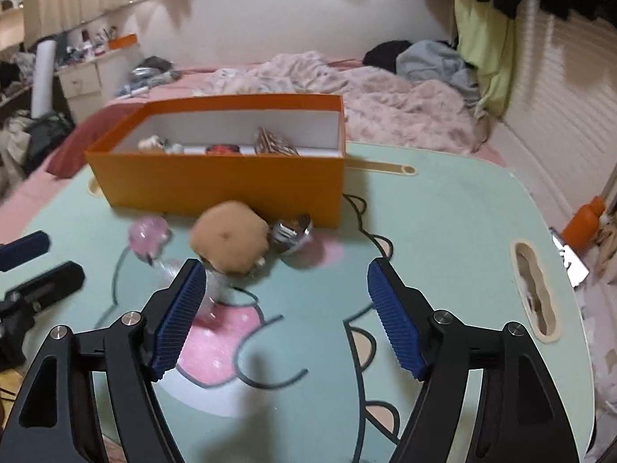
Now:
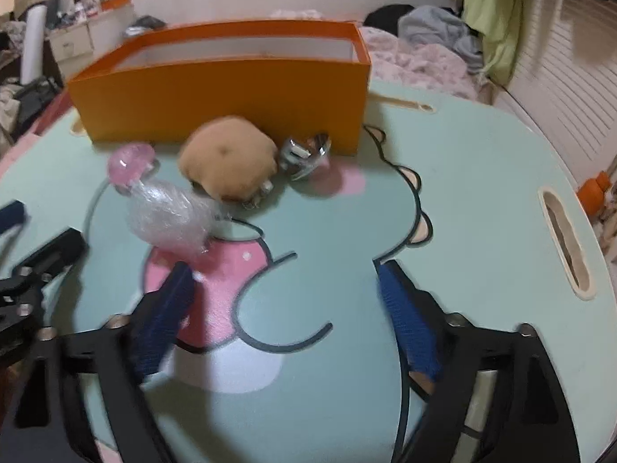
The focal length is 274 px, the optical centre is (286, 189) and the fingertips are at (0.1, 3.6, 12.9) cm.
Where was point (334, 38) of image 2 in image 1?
[323, 112]
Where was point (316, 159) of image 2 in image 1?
[301, 238]
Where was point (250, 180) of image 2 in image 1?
[247, 259]
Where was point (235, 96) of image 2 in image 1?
[234, 182]
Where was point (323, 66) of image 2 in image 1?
[307, 162]
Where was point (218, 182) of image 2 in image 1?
[222, 260]
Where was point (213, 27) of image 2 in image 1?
[214, 100]
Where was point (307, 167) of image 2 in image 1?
[294, 244]
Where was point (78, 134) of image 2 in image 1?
[96, 194]
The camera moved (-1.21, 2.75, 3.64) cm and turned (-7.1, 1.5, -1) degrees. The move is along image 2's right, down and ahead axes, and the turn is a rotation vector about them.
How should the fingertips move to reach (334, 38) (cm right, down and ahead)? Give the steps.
In image 1: (323, 112)
Lens distortion: too large to triangulate
Estimated depth ~ 23.0 cm
Right of the camera ~ 4.6 cm
Down from the camera ~ -14.4 cm
Offset = (right, down, depth) - fingertips = (4.6, -14.4, 23.0) - (0.1, 3.6, 12.9) = (4.5, -18.0, 10.1) cm
If I closed now, would that point be between the fingertips? no
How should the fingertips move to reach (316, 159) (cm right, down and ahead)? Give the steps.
In image 1: (301, 238)
Lens distortion: small
Corrected for the turn = (301, 238) rotated by (7.1, -1.5, 1) degrees = (293, 204)
Shift in y = 204 - 159 = 45 px
Pixels from centre = 204 - 189 = 15 px
Depth = (focal length * move down - pixels from centre * move ahead) / shift = (274 * 2.75 - 15 * 3.64) / 45 = (753.5 - 54.6) / 45 = 698.9 / 45 = 15.5 cm
Right of the camera = (x - centre x) * depth / focal length = (316 - 286) * 15.5 / 274 = 1.7 cm
Down from the camera = (y - centre y) * depth / focal length = (159 - 189) * 15.5 / 274 = -1.7 cm
Offset = (right, down, depth) - fingertips = (1.7, -1.7, 15.5) - (0.1, 3.6, 12.9) = (1.6, -5.3, 2.6) cm
If I closed now, would that point be between the fingertips? no
